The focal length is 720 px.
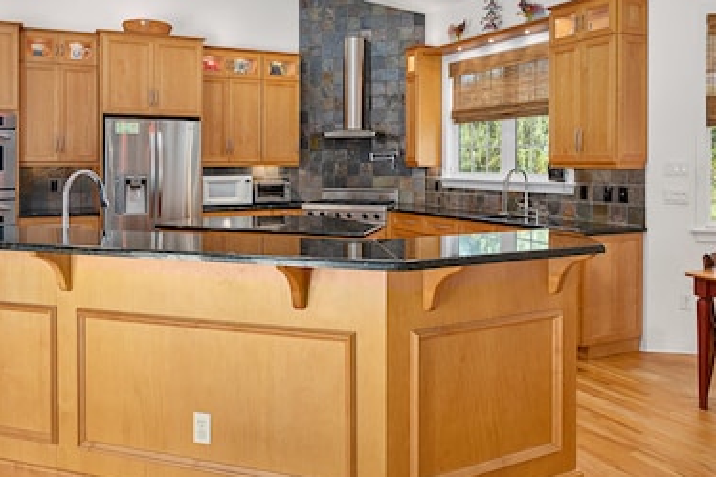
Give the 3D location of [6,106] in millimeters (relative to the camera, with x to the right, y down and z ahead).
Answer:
(-2899, -1088, 5736)

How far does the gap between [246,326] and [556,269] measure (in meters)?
1.17

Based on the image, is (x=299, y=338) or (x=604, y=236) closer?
(x=299, y=338)

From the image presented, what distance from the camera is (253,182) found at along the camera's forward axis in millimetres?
7146

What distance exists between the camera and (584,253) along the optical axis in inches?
107

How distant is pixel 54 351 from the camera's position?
109 inches

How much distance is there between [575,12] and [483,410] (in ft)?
11.7

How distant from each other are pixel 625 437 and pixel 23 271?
2845 millimetres

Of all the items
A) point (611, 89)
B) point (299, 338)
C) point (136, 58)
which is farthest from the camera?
point (136, 58)

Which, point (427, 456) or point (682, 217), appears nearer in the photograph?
point (427, 456)

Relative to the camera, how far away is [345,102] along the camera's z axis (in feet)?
24.0

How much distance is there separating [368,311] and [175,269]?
0.73 m

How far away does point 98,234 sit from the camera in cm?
291

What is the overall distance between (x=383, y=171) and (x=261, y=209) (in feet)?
4.57

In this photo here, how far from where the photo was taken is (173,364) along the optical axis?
262 centimetres

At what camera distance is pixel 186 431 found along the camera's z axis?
2.63m

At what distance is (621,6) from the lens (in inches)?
194

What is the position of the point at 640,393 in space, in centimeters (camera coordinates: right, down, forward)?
(161, 88, 430)

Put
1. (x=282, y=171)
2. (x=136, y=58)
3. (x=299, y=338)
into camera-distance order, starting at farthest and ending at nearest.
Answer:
1. (x=282, y=171)
2. (x=136, y=58)
3. (x=299, y=338)

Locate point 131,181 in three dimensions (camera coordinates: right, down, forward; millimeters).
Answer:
(-1980, -502, 6164)

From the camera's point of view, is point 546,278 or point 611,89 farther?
point 611,89

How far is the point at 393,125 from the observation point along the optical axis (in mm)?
7441

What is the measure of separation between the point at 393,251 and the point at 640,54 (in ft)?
11.4
